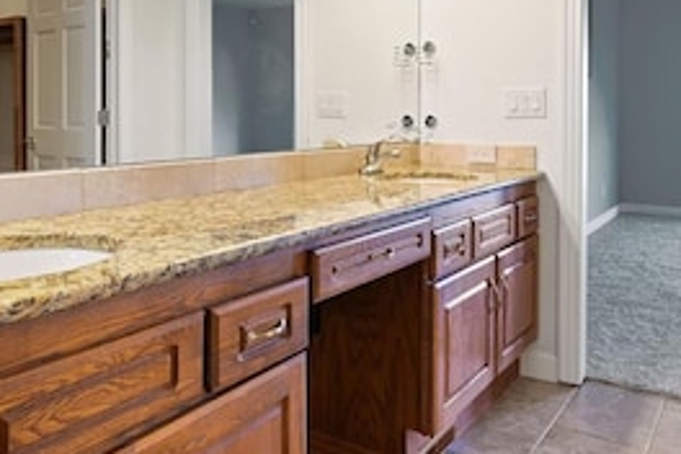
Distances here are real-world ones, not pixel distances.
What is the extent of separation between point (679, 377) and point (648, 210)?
15.8 feet

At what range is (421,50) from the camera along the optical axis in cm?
289

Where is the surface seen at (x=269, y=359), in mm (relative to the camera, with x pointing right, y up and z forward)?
(-132, -229, 1279)

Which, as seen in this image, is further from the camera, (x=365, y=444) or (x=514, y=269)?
(x=514, y=269)

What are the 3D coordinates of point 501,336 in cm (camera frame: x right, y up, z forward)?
(52, -35, 243)

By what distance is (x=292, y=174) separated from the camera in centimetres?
236

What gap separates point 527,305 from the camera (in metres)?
2.69

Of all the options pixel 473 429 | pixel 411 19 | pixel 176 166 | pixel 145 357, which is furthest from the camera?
pixel 411 19

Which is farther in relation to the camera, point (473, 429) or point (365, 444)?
point (473, 429)

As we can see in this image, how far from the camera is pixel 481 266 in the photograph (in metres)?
2.23

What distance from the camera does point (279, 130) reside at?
7.71 ft

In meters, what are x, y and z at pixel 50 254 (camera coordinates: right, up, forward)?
(-0.55, -0.05, 1.28)

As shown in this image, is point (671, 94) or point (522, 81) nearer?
point (522, 81)

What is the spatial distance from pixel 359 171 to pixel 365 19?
1.97 feet

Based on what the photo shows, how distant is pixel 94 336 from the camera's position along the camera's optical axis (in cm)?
92

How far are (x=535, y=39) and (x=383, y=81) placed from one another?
600 mm

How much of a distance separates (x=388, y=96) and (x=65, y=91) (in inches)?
59.6

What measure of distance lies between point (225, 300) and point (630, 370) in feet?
7.37

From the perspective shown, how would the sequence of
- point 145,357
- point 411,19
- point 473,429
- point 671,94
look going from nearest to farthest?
1. point 145,357
2. point 473,429
3. point 411,19
4. point 671,94

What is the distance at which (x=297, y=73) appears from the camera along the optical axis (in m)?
2.42

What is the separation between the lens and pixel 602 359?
9.99 feet

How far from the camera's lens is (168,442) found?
1050 millimetres

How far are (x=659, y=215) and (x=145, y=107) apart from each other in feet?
21.1
